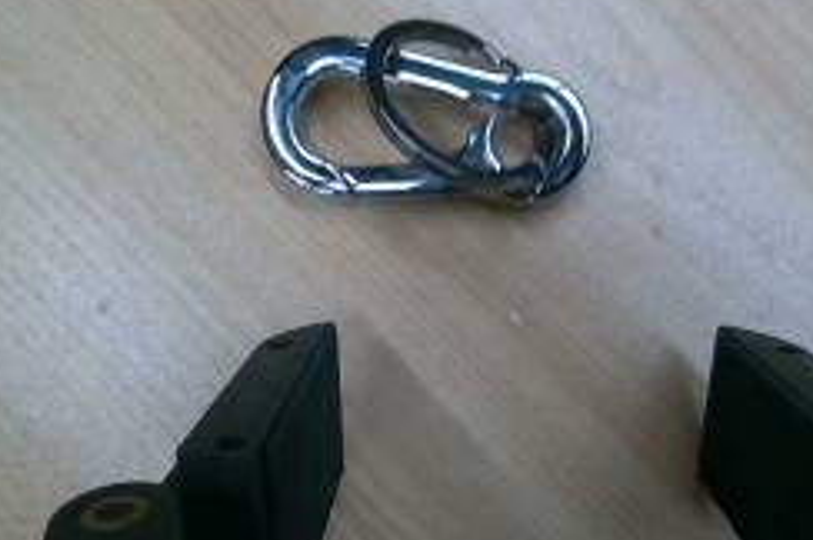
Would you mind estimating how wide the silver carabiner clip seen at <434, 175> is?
27 millimeters

